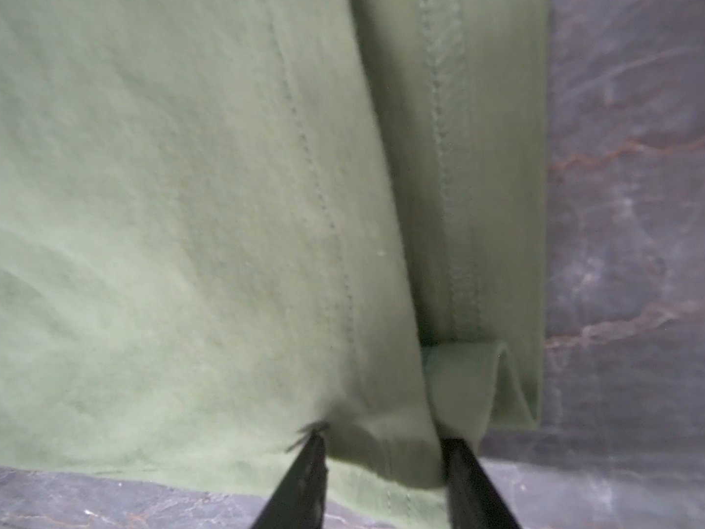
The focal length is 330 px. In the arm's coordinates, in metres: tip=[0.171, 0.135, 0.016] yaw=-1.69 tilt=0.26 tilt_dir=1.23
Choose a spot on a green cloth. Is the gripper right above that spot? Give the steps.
Green cloth: at (242, 187)
Going straight down, the gripper lands at: (391, 431)
Offset right in the picture ≈ -0.033 m
Offset up in the picture ≈ 0.070 m
Picture right, in the arm's axes = (cos(yaw), sin(yaw)) = (cos(-1.69), sin(-1.69)) = (-0.119, -0.993)
Picture up, in the arm's axes = (-sin(yaw), cos(yaw)) = (0.993, -0.119)
Move = offset right × picture right + offset up × picture up = -0.033 × (-0.119, -0.993) + 0.070 × (0.993, -0.119) = (0.073, 0.024) m
Target = tip + move = (0.171, 0.135) + (0.073, 0.024) = (0.244, 0.159) m
Distance to move = √(0.073² + 0.024²) = 0.077 m
Lined up (within 0.02 m)? 0.077 ≥ 0.02, so no
